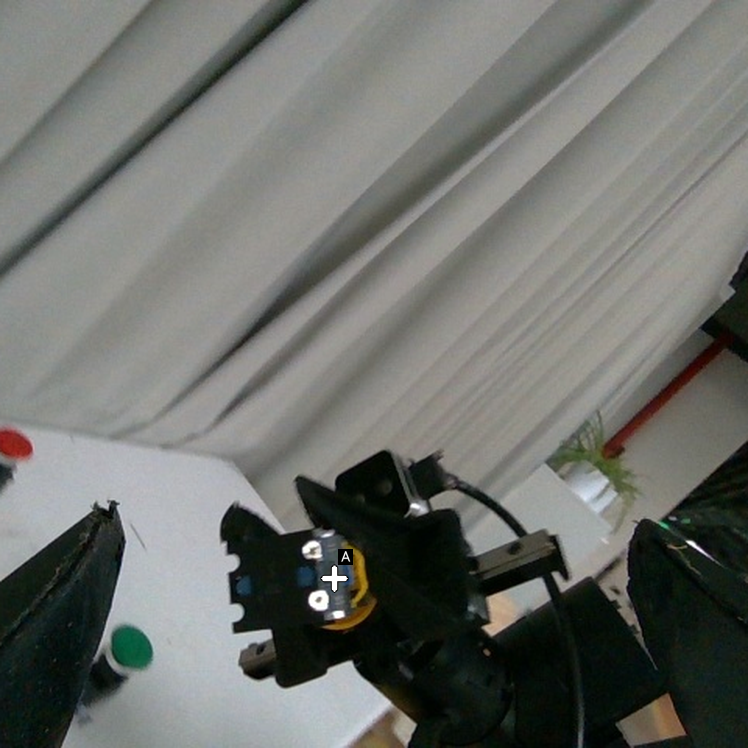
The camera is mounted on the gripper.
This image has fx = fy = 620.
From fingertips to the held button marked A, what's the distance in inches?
5.2 inches
